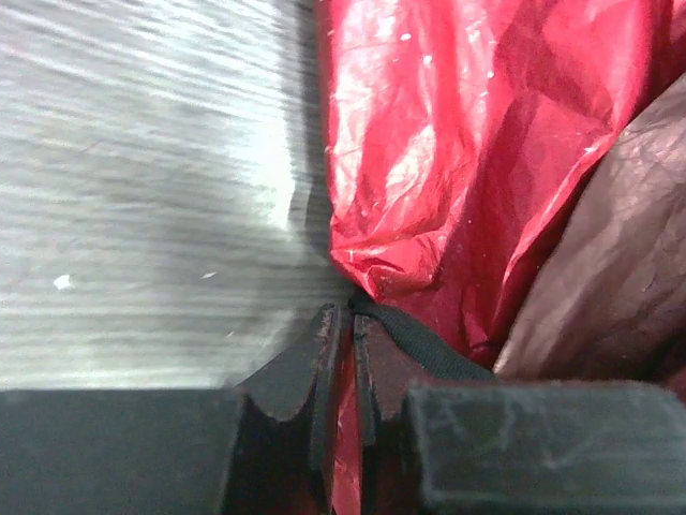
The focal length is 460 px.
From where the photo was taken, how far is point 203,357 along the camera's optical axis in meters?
0.144

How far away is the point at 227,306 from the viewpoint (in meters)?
0.142

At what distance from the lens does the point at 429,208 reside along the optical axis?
0.148m

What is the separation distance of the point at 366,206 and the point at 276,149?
3.1 centimetres

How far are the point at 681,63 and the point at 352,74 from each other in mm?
116

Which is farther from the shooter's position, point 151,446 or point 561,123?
point 561,123

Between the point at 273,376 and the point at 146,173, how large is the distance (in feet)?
0.211

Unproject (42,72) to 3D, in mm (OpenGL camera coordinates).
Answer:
(-65, 40, -100)

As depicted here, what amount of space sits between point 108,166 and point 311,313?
0.076m

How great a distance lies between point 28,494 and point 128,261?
3.98 inches

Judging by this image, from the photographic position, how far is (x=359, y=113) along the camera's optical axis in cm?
13.0

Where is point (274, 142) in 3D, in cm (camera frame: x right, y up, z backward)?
(-1.9, 3.2, -13.0)

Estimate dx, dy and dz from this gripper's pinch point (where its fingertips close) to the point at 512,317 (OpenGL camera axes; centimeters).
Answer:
(5.7, -0.1, -0.7)

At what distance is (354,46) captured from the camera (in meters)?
0.123

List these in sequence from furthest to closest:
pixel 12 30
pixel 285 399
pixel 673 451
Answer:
1. pixel 12 30
2. pixel 285 399
3. pixel 673 451

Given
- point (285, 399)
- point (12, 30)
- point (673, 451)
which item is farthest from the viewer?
point (12, 30)

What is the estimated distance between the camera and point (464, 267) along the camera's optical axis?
0.158 metres

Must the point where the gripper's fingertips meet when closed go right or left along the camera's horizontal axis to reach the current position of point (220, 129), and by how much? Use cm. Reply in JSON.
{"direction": "left", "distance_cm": 3.3}

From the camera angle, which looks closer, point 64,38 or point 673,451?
point 673,451

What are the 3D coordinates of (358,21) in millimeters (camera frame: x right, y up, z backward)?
(4, 62, -121)

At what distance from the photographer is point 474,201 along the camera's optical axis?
0.152 metres

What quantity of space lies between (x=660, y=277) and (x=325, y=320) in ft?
0.360

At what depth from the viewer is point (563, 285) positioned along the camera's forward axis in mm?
146

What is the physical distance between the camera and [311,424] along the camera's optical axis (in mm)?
68

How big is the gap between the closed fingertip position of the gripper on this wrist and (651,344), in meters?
0.104

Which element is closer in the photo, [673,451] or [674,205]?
[673,451]
